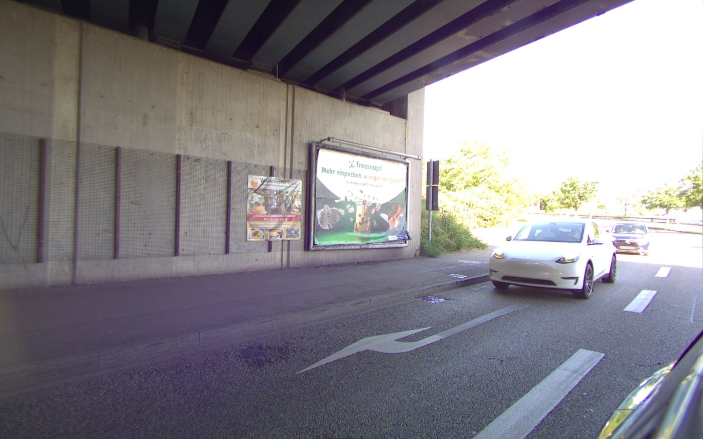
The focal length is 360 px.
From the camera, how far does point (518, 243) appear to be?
8378mm

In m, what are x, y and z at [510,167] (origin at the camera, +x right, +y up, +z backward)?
(26.91, 7.64, -59.80)

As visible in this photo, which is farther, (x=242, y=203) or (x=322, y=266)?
(x=322, y=266)

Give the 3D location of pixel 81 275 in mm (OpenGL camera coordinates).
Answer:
(-4668, -1020, -6401)

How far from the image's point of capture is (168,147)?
729cm

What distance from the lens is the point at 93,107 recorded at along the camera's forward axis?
648 cm

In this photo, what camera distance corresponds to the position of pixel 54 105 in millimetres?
6143

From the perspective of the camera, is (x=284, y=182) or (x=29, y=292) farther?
(x=284, y=182)

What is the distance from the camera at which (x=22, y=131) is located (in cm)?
587

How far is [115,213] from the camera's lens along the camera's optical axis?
671 cm

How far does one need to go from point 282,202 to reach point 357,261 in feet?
9.64

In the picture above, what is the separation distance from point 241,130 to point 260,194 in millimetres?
1454

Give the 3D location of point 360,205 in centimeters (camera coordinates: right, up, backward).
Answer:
(41, 27, -1051)

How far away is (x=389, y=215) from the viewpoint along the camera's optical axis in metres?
11.3

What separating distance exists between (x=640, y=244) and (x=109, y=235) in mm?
21525

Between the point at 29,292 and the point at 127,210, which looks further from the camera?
the point at 127,210

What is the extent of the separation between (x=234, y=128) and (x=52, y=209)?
3.63 m

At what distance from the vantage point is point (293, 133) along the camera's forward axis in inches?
362

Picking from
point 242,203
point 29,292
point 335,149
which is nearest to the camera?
point 29,292

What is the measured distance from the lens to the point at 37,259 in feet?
19.7

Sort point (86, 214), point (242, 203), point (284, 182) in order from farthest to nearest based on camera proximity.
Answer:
point (284, 182) > point (242, 203) > point (86, 214)

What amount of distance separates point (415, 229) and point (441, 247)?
1.24m

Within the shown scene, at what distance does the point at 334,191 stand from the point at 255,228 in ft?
8.08
